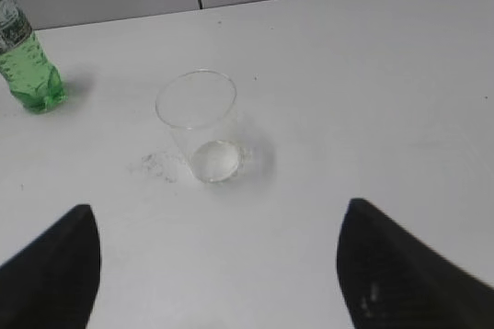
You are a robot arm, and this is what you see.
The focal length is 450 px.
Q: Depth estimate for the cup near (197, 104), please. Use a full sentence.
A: The camera is separated from the cup near (197, 104) by 46.8 centimeters.
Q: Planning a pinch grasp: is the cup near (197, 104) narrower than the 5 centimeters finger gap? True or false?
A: false
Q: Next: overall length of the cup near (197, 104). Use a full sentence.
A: End to end, the cup near (197, 104) spans about 10.7 centimeters.
